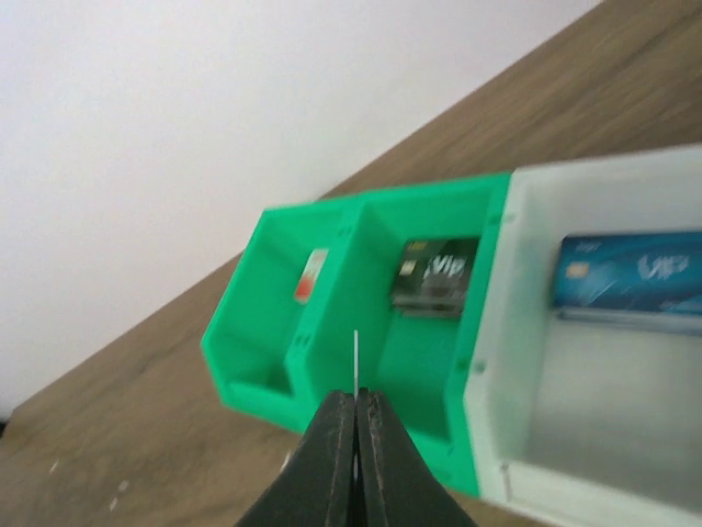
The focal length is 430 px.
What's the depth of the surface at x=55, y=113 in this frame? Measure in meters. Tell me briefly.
The surface at x=55, y=113 sits about 0.406m away.
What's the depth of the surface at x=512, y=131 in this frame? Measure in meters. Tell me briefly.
The surface at x=512, y=131 sits about 0.387m away.
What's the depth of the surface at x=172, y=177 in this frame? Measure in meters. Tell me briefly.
The surface at x=172, y=177 sits about 0.477m away.
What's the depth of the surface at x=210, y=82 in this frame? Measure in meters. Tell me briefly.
The surface at x=210, y=82 sits about 0.409m away.
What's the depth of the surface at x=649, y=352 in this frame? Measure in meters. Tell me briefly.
The surface at x=649, y=352 sits about 0.236m away.
